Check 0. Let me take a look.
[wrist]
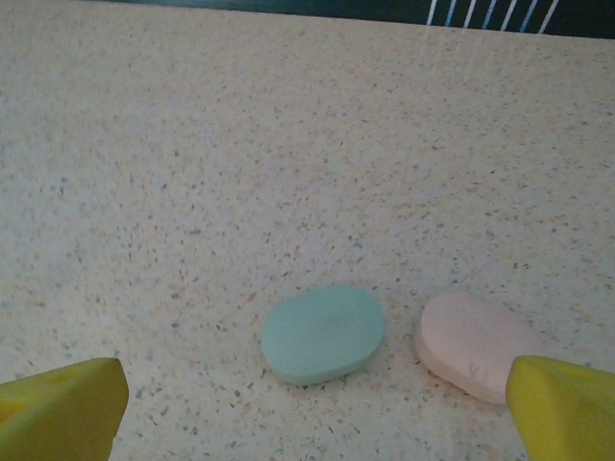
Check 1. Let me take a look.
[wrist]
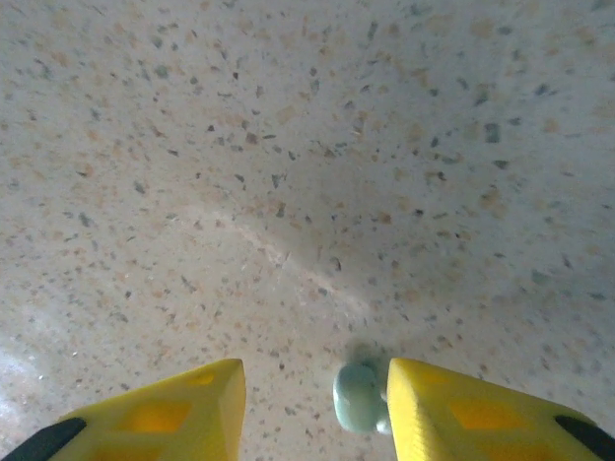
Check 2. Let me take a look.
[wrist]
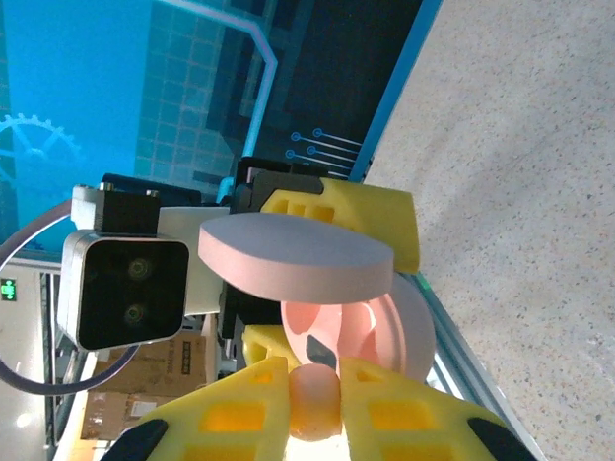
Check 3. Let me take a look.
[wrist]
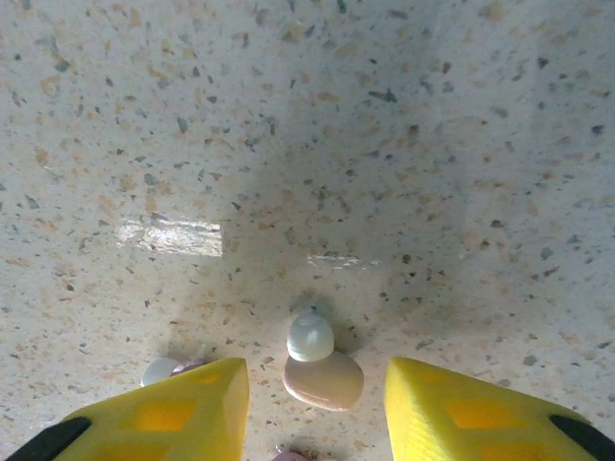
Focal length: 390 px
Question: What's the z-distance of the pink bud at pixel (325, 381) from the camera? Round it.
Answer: roughly 3 inches

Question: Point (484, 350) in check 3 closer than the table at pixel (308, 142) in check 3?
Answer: no

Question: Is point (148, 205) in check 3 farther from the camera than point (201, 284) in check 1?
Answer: no

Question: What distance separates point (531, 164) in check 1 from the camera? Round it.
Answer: roughly 3 inches

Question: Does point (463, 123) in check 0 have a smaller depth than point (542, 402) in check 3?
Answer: no

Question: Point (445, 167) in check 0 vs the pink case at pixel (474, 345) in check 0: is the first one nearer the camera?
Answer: no

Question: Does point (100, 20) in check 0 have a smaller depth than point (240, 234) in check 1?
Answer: no

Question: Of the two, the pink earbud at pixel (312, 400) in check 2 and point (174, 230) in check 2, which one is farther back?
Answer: point (174, 230) in check 2

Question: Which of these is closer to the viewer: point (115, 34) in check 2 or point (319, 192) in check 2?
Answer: point (319, 192) in check 2

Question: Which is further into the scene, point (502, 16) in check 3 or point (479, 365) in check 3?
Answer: point (479, 365) in check 3

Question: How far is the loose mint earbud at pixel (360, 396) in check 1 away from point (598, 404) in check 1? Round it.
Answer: roughly 3 inches

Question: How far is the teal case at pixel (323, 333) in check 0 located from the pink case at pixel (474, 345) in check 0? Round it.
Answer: roughly 3 inches

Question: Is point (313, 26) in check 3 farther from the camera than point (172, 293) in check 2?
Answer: no

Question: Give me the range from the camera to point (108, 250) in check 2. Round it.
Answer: roughly 5 inches

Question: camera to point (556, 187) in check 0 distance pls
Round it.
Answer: roughly 10 inches

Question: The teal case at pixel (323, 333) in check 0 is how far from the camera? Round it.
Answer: roughly 7 inches

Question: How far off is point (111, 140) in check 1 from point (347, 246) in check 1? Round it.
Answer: roughly 3 inches

